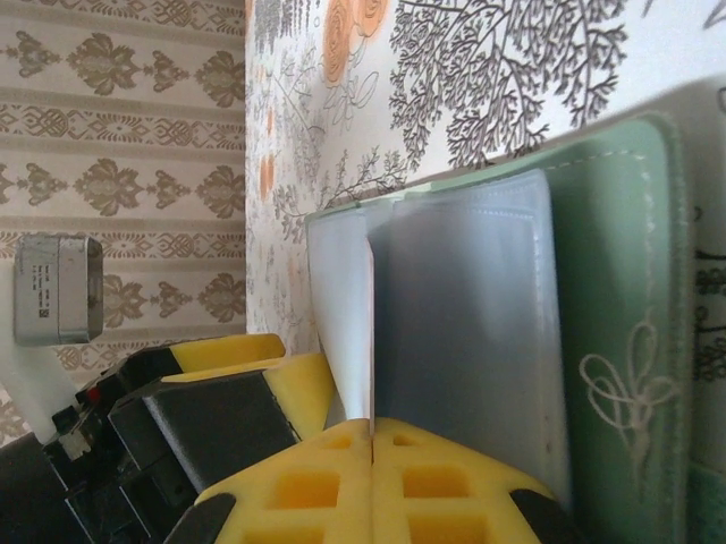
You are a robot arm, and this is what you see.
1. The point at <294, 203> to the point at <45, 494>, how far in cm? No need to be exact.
18cm
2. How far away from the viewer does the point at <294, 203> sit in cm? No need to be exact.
27cm
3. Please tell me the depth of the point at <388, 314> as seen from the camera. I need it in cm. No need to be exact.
12cm
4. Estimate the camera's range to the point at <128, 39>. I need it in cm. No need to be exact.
52cm
